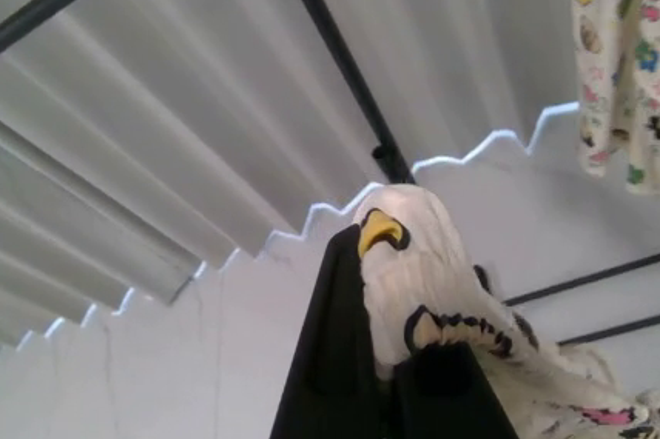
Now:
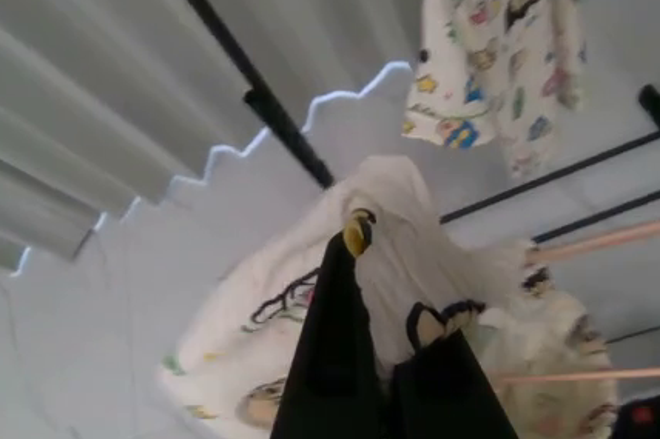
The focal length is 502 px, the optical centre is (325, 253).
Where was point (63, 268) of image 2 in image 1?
[161, 312]
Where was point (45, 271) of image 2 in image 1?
[144, 313]
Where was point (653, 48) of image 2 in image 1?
out of view
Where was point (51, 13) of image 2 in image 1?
[187, 76]
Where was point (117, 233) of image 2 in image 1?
[215, 282]
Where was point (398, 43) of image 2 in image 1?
[506, 115]
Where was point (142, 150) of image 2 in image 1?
[248, 203]
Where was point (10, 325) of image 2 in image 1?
[106, 360]
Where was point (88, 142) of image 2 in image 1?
[201, 193]
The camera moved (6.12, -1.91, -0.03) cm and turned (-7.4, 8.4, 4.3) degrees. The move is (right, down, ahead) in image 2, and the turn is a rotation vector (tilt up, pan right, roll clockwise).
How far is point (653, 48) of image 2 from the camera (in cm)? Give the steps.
Match in image 1: out of view, so can't triangulate
Estimated depth ≈ 122.8 cm
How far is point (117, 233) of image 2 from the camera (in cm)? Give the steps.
Match in image 1: (215, 282)
Lens distortion: small
With the camera's turn undone = (215, 282) rotated by (7.4, -8.4, -4.3) degrees = (135, 228)
Disparity in x = 135 − 117 = 18 px
Pixels from centre = 135 − 325 = -190 px
Depth = (focal length × move right − pixels from centre × move ahead) ÷ disparity = (502 × 6.12 − (-190) × (-0.03)) ÷ 18 = (3072.24 − 5.7) ÷ 18 = 3066.54 ÷ 18 = 170.4 cm
